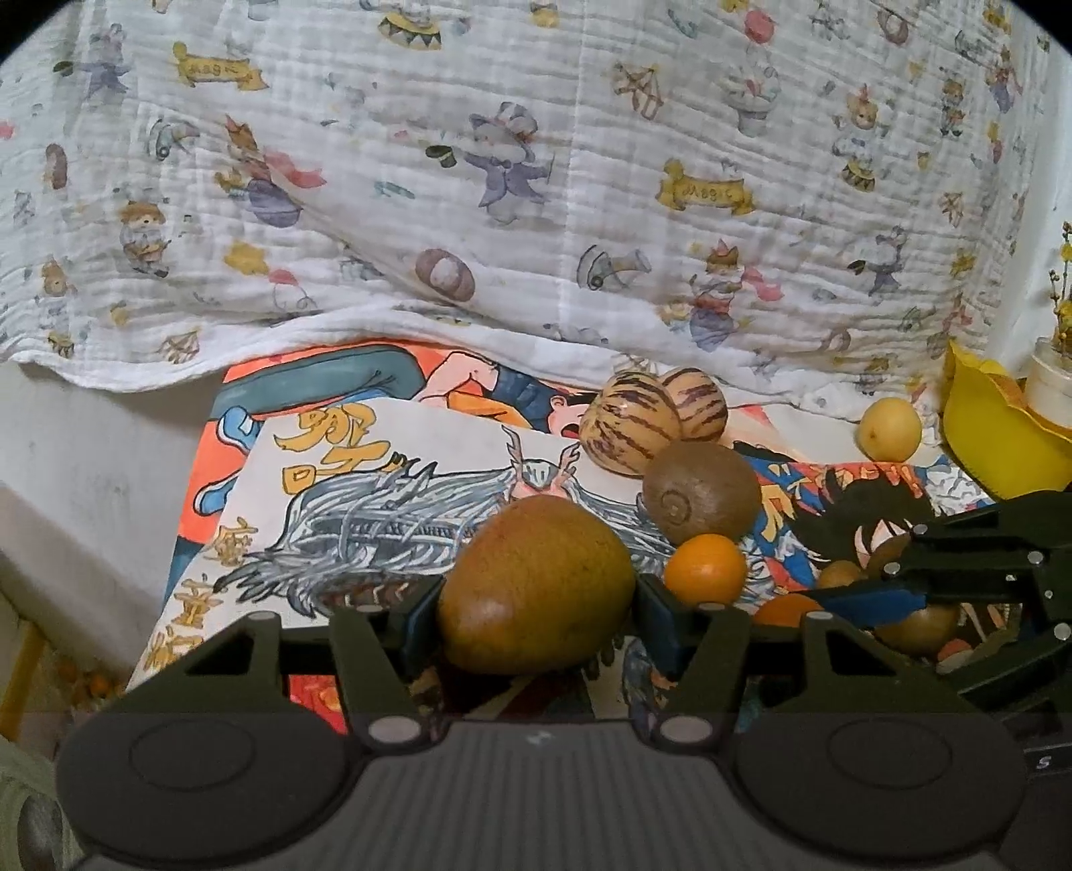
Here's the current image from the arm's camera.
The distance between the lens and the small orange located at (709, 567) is 18.1 cm.
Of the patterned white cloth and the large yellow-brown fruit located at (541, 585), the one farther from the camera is the patterned white cloth.
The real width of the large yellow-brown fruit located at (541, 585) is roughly 5.0 cm.
